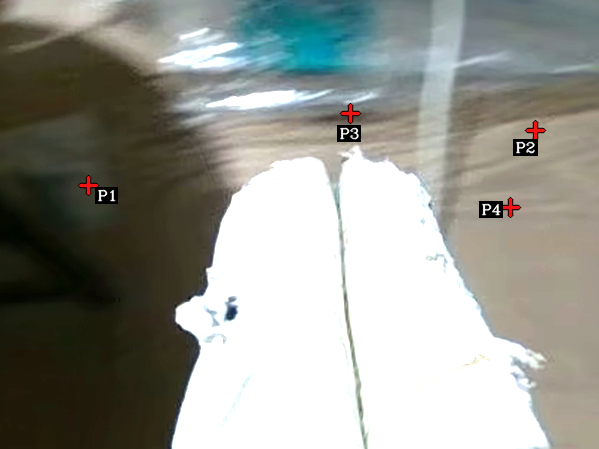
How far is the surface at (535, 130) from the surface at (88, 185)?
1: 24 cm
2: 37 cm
2
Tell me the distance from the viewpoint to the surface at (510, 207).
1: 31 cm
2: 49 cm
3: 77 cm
3
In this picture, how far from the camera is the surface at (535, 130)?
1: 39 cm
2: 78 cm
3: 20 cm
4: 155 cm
2
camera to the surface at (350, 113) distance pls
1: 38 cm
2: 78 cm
2
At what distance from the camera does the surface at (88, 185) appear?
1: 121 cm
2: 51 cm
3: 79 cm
3
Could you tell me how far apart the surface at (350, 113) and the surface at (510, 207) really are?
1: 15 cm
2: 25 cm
1
